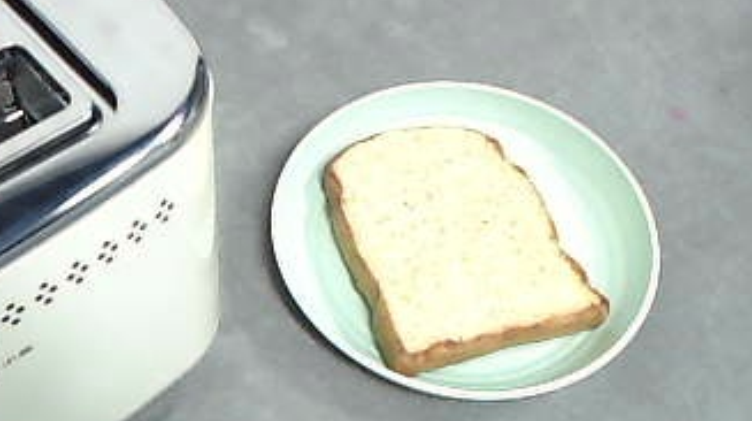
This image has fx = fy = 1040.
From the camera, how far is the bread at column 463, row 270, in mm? Its depth is about 537 millimeters.
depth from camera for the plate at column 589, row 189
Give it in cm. I'd say 58.8 centimeters.
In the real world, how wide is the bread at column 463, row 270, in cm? 11.2 centimeters or so.
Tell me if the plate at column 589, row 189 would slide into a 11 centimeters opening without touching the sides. No
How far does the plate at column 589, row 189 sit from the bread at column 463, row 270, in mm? ~106 millimeters
